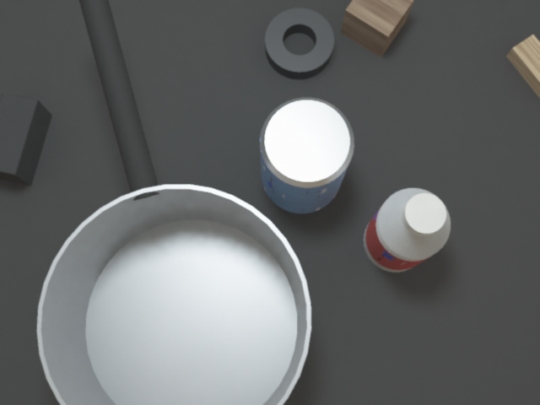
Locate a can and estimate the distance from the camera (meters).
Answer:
[305, 153], 0.531 meters

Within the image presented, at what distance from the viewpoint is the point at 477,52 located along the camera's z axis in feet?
2.19

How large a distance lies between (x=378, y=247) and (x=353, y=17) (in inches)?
8.52

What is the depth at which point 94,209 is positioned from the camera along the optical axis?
63.4cm

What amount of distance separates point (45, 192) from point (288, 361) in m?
0.27

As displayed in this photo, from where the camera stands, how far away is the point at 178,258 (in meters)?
0.62

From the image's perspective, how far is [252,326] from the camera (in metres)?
0.61

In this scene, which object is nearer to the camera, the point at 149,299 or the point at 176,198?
the point at 176,198

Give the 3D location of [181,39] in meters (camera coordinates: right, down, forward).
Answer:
(-0.086, -0.160, 0.671)

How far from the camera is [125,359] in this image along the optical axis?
602mm

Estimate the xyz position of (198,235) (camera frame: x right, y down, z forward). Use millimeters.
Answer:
(-65, 30, 625)

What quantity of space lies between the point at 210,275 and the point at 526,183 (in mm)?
306

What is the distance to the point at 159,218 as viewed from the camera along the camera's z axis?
60.2 cm

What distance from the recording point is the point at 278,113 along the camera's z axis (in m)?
0.54

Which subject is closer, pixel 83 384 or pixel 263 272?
pixel 83 384

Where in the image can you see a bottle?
(407, 229)

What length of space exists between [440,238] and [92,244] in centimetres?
27.6

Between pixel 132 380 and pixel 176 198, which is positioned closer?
pixel 176 198

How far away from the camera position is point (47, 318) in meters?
0.51
